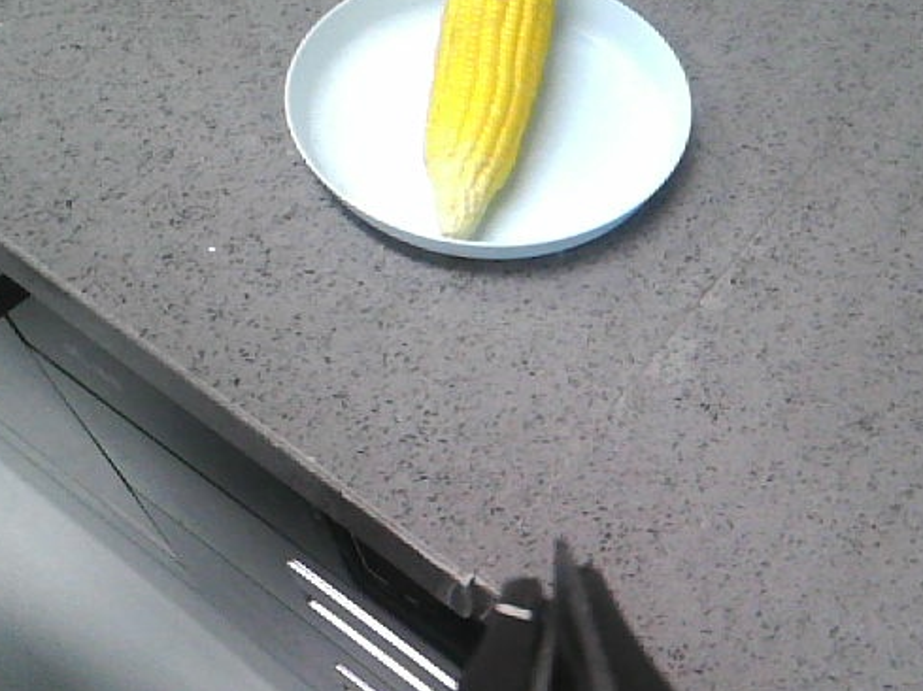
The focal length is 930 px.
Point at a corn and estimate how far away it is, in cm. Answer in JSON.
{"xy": [495, 36], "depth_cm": 39.9}
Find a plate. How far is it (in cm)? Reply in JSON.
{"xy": [608, 131], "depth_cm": 44.2}
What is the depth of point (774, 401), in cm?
37.3
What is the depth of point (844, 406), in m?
0.374
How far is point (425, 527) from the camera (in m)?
0.334
